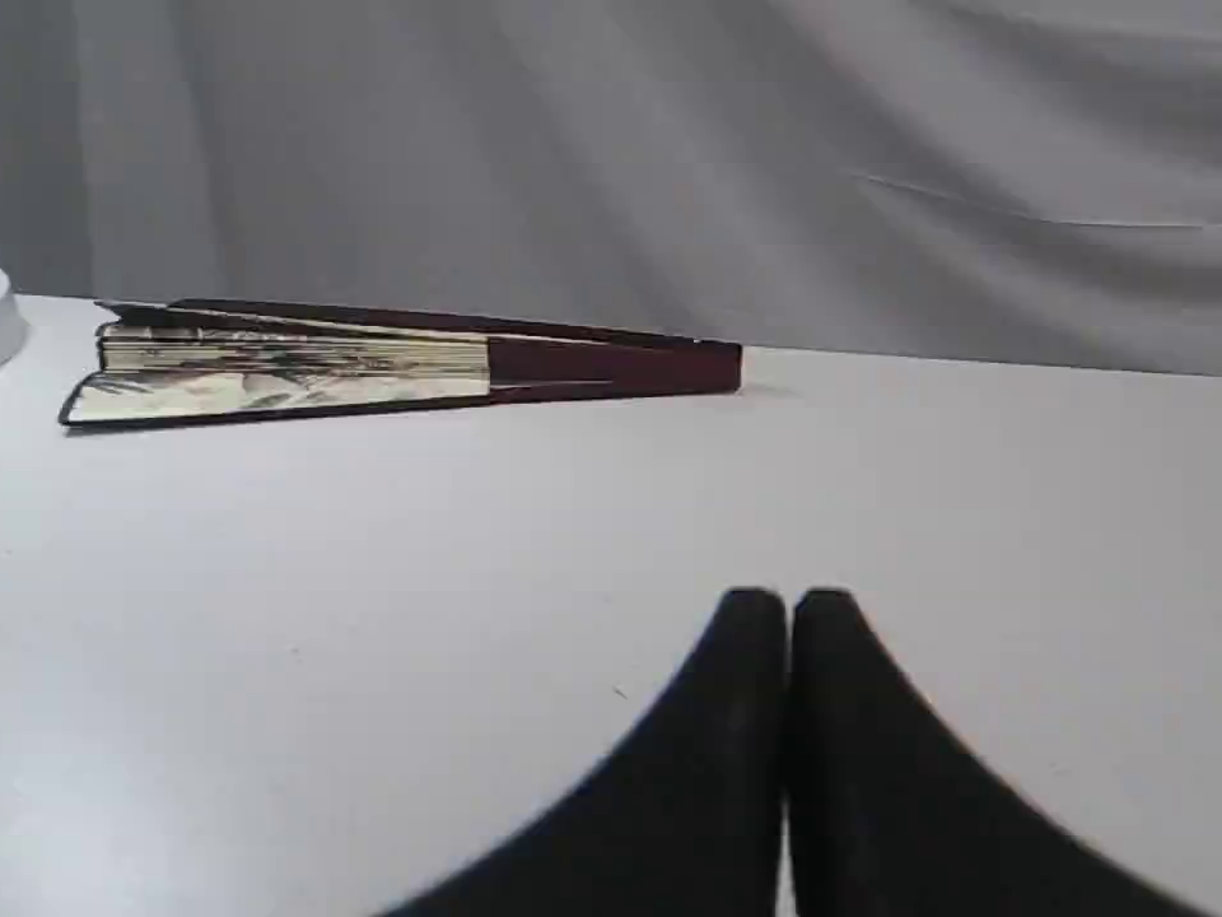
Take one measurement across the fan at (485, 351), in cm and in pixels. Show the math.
Real size ≈ 32.4 cm
Opposite edges: (97, 368), (718, 342)
Size in the image = √((718 − 97)² + (368 − 342)²) = 622 px
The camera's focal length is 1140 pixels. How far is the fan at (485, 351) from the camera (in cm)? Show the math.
Depth = focal length × real size / size in the image = 1140 × 32.4 / 622 = 59.4 cm
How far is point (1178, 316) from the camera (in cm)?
124.1
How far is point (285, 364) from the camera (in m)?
0.62
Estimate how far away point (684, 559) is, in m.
0.48
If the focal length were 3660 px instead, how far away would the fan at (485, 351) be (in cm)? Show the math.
Depth = focal length × real size / size in the image = 3660 × 32.4 / 622 = 190.6 cm
